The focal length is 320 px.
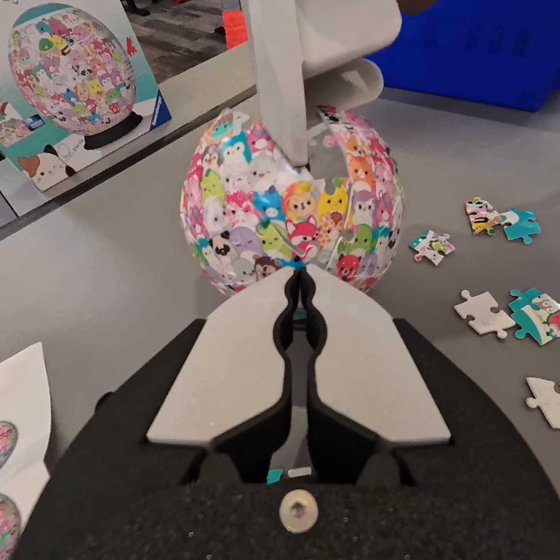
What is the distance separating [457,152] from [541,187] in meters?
0.08

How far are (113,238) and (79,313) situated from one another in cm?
8.6

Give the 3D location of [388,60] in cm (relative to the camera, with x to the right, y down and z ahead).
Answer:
(13.5, -27.0, 39.2)

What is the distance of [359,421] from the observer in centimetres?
6.4

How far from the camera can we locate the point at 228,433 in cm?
6.4

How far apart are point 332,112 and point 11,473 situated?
0.27 metres

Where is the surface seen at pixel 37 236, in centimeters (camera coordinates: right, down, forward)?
(-24.9, -4.4, 34.9)

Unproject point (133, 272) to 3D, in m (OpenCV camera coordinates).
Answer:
(-0.129, -0.006, 0.292)

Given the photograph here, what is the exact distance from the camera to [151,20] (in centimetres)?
334.6

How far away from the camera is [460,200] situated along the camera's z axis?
27.4 cm

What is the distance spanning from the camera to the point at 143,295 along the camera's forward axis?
274mm

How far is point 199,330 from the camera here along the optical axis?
92mm

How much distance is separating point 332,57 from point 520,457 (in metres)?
0.14

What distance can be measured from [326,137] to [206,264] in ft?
0.27

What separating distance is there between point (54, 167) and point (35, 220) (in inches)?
2.88

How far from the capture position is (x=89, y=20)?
0.36 meters

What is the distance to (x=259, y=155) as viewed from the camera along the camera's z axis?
13.6 cm

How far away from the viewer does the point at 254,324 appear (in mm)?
93
